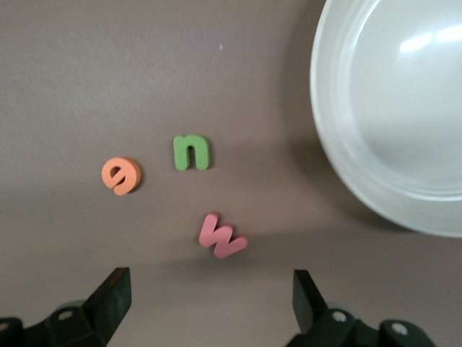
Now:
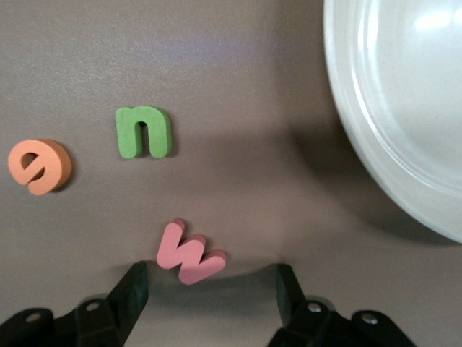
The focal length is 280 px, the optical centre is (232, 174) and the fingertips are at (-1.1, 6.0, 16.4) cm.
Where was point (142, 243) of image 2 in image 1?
[188, 228]
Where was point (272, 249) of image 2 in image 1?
[279, 233]
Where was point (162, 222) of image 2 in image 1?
[203, 214]
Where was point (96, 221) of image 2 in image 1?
[156, 213]
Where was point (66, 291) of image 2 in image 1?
[134, 262]
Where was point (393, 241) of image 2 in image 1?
[367, 228]
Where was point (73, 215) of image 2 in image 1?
[141, 209]
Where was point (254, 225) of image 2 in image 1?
[266, 216]
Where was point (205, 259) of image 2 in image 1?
[232, 240]
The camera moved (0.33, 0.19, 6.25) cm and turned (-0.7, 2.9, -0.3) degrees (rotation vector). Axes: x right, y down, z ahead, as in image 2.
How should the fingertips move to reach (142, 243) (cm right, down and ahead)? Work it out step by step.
In image 1: (188, 228)
Lens distortion: small
Without the rotation = (188, 228) rotated by (0.7, -2.9, 0.3) degrees = (173, 225)
Shift in x = 173 - 142 = 31 px
Pixels from centre = 173 - 232 = -59 px
Depth = (focal length * move right - pixels from centre * move ahead) / shift = (280 * 0.33 - (-59) * 6.25) / 31 = (92.4 - (-368.75)) / 31 = 461.15 / 31 = 14.9 cm
Right of the camera = (x - centre x) * depth / focal length = (142 - 232) * 14.9 / 280 = -4.8 cm
Down from the camera = (y - centre y) * depth / focal length = (243 - 174) * 14.9 / 280 = 3.7 cm
Offset = (right, down, depth) - fingertips = (-4.8, 3.7, 14.9) - (-1.1, 6.0, 16.4) = (-3.7, -2.3, -1.5) cm
Between the fingers? no
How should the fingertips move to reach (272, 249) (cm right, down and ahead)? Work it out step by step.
In image 1: (279, 233)
Lens distortion: small
Without the rotation = (279, 233) rotated by (0.7, -2.9, 0.3) degrees = (264, 229)
Shift in y = 229 - 249 = -20 px
Pixels from centre = 229 - 174 = 55 px
Depth = (focal length * move down - pixels from centre * move ahead) / shift = (280 * 0.19 - 55 * 6.25) / (-20) = (53.2 - 343.75) / (-20) = -290.55 / (-20) = 14.5 cm
Right of the camera = (x - centre x) * depth / focal length = (272 - 232) * 14.5 / 280 = 2.1 cm
Down from the camera = (y - centre y) * depth / focal length = (249 - 174) * 14.5 / 280 = 3.9 cm
Offset = (right, down, depth) - fingertips = (2.1, 3.9, 14.5) - (-1.1, 6.0, 16.4) = (3.2, -2.1, -1.9) cm
Between the fingers? no
